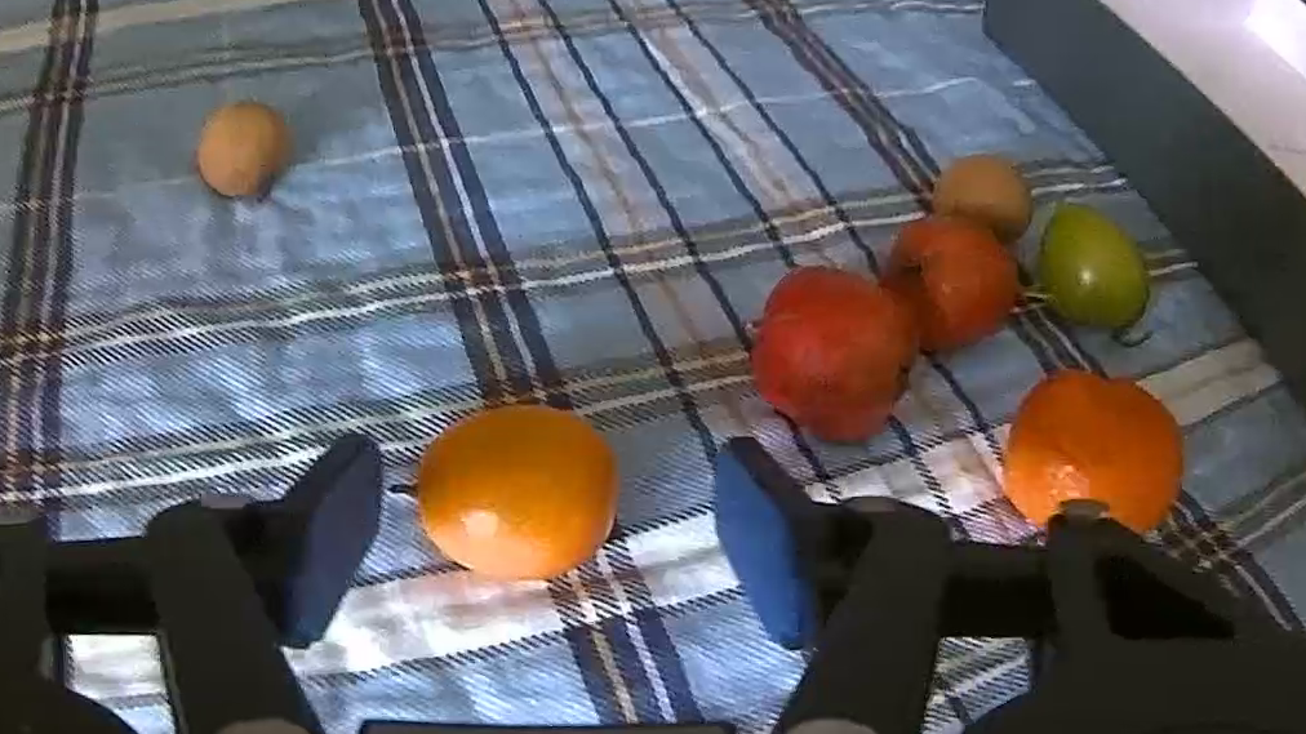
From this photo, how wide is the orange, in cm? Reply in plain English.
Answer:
To grasp the orange, the gripper must open about 3.5 cm.
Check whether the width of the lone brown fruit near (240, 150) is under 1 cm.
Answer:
No
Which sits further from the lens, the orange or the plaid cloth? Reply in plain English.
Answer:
Depth comparison of the plaid cloth and the orange: the farther is the plaid cloth.
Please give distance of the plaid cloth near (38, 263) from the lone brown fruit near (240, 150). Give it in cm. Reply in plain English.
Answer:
Straight-line distance, the plaid cloth to the lone brown fruit near (240, 150): 5.9 cm.
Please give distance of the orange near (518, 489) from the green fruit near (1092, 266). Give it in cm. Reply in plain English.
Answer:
The orange and the green fruit near (1092, 266) are 14.6 cm apart.
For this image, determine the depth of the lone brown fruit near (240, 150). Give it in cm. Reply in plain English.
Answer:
The lone brown fruit near (240, 150) sits 22.6 cm from the camera.
